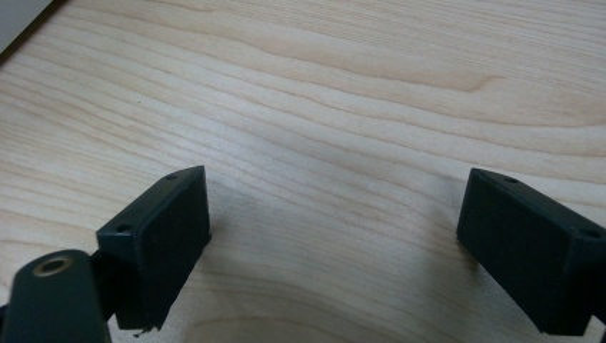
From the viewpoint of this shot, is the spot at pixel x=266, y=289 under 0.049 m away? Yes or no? no
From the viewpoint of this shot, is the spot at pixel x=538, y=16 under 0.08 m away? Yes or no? no
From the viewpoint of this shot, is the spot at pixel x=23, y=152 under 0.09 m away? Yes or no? no
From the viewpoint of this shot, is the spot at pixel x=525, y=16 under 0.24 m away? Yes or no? yes
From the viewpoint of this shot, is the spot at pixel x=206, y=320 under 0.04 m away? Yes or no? no
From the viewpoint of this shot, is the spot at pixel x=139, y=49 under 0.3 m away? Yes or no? yes
